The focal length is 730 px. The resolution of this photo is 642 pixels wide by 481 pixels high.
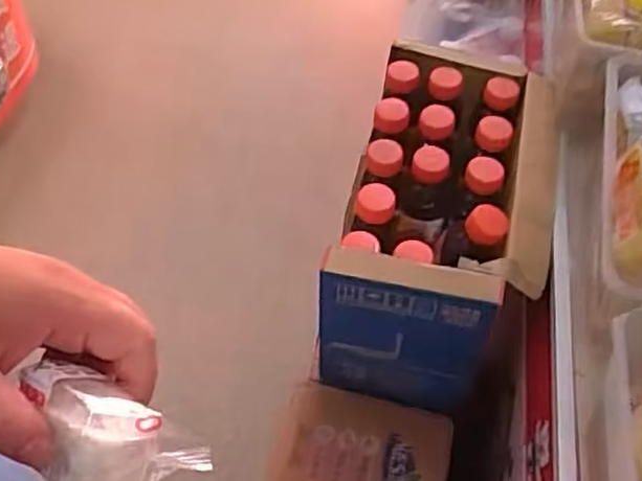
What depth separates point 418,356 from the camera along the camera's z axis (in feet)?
2.485

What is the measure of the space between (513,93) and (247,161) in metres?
1.121

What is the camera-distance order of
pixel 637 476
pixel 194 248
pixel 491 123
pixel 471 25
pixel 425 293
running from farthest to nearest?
pixel 194 248 → pixel 471 25 → pixel 491 123 → pixel 425 293 → pixel 637 476

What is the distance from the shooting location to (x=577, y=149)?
808 mm

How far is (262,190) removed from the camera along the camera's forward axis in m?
1.888

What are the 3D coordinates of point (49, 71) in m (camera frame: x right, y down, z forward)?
(-0.724, -0.451, 1.945)

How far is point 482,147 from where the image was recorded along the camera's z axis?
2.705ft

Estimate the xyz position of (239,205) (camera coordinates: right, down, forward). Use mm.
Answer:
(-212, -91, 1896)

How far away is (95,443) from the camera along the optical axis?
28.7 cm

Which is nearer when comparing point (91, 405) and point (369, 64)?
point (91, 405)

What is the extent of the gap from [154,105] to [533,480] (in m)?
1.609

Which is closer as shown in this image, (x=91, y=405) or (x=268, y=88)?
(x=91, y=405)

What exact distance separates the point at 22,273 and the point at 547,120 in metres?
0.662

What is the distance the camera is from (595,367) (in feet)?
2.137

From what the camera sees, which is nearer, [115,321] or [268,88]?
[115,321]

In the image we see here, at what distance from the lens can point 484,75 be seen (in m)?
0.888

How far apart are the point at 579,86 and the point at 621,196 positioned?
0.834ft

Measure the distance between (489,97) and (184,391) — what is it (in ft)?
2.804

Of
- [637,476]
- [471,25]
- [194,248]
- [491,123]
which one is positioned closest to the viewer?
[637,476]

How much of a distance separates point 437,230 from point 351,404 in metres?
0.220

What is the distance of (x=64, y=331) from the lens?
1.025 feet

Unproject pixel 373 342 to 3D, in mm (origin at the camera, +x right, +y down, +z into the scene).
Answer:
(54, 105, 753)

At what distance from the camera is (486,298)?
0.669 m
